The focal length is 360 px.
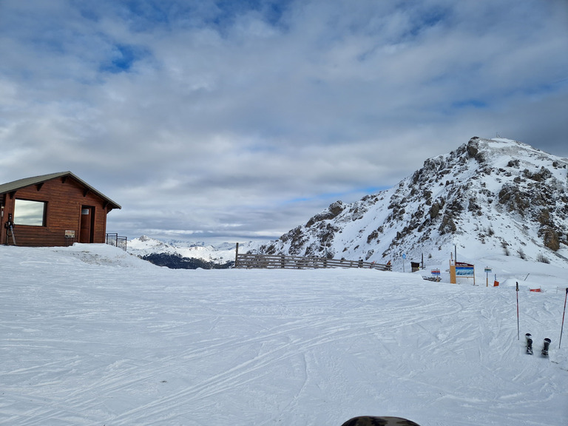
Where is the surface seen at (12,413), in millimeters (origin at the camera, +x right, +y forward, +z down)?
(-3148, 4152, 2325)

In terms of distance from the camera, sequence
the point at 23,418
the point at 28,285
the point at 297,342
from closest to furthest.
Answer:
the point at 23,418, the point at 297,342, the point at 28,285

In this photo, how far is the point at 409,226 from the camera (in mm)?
75750

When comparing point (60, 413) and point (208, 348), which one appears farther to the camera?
point (208, 348)

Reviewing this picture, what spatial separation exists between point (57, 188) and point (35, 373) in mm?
21614

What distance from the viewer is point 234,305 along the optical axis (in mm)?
10961

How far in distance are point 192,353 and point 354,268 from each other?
27870mm

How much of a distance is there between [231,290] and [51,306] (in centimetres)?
624

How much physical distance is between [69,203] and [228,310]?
1924 centimetres

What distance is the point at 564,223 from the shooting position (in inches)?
2371

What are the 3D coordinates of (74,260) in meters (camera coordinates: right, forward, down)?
(-11.01, 18.83, 2.50)

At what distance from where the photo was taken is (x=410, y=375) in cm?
619

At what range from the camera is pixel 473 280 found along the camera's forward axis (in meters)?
31.4

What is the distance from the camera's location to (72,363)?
574 centimetres

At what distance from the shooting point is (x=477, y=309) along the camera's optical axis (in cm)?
1200

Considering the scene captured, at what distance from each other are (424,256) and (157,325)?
180 feet

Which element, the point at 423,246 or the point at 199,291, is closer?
the point at 199,291

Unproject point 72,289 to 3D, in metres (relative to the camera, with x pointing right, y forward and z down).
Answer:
(-6.92, 11.76, 2.51)

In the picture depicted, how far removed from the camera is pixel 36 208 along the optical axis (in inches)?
891

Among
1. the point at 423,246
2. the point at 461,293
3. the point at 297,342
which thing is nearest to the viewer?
the point at 297,342

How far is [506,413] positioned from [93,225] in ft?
87.5

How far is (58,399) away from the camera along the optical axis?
4.58 metres

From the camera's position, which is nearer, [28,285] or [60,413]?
[60,413]
